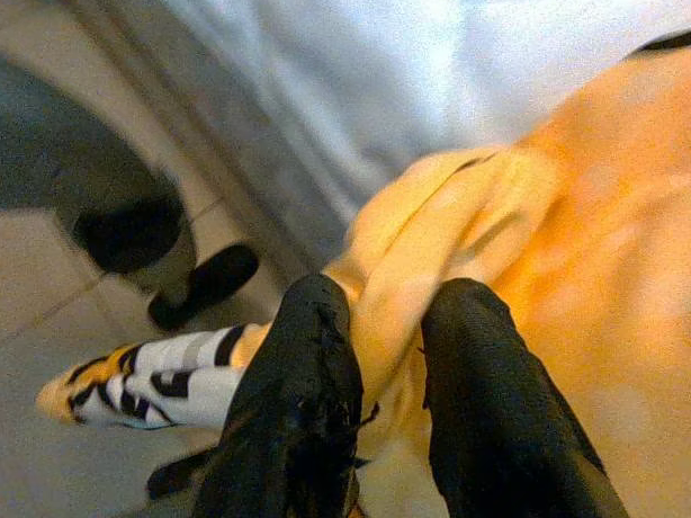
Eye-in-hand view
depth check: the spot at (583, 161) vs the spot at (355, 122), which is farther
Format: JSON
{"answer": "spot at (355, 122)"}
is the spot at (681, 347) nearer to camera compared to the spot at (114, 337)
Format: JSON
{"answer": true}
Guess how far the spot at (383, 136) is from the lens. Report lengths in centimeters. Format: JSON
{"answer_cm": 18.7}
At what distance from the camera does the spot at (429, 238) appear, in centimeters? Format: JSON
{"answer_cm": 9.2}
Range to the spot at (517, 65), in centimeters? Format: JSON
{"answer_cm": 14.7}
